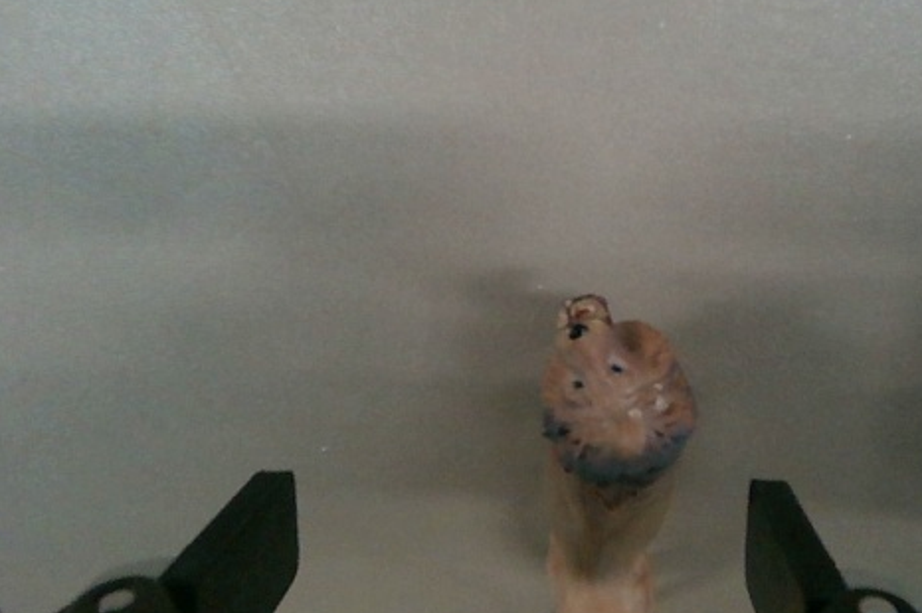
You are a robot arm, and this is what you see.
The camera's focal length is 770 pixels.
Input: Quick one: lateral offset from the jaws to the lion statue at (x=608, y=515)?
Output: right 1.8 cm
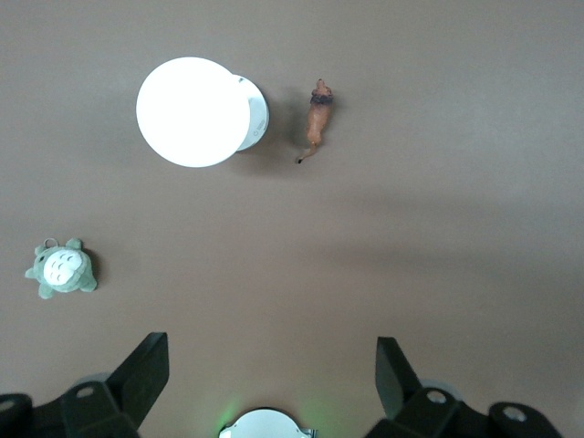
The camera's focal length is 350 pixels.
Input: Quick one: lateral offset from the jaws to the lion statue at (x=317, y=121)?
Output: right 4.3 cm
